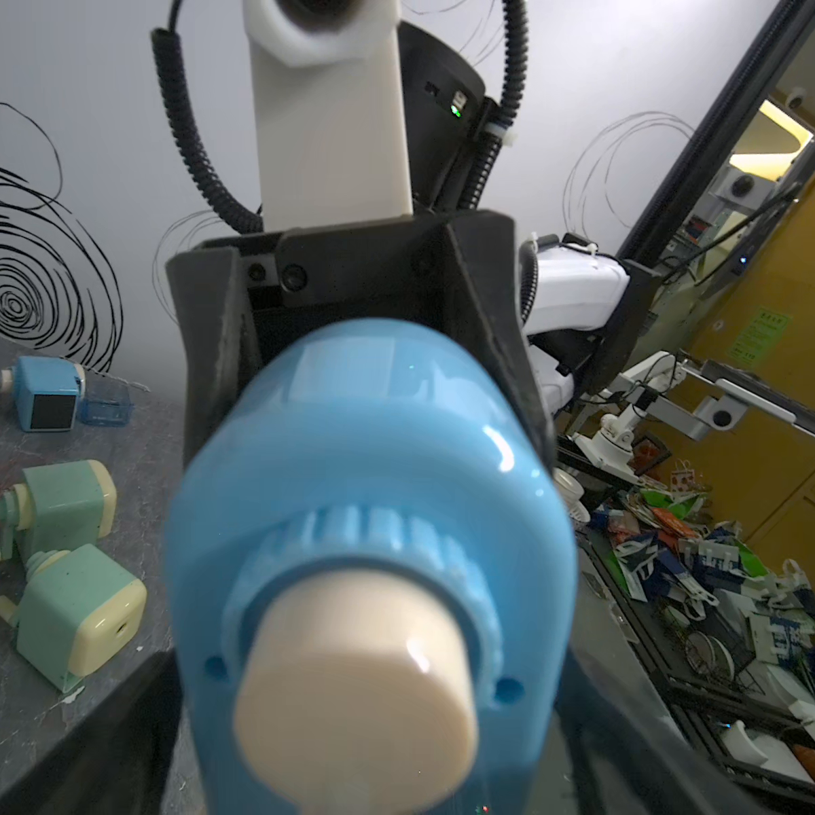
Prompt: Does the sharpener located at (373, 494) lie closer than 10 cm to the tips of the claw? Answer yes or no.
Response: yes

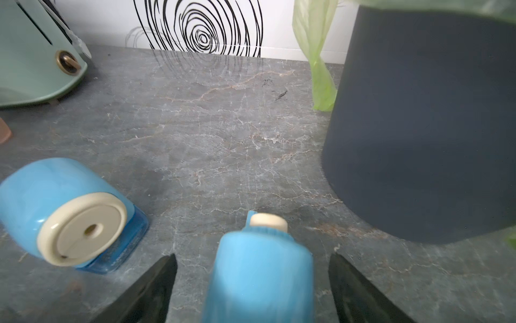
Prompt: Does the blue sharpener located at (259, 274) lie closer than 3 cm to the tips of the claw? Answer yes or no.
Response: yes

